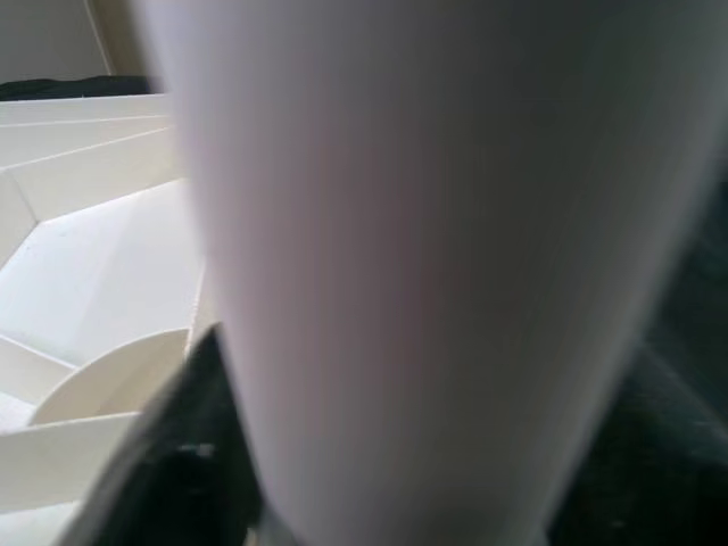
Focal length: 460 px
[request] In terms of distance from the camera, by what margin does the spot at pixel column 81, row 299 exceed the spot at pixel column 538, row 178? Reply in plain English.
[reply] By about 12.5 cm.
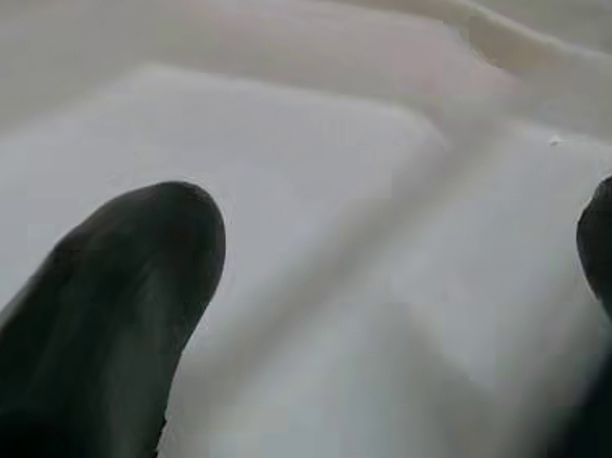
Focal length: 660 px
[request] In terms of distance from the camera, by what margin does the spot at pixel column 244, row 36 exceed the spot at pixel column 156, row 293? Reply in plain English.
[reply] By about 14.0 cm.
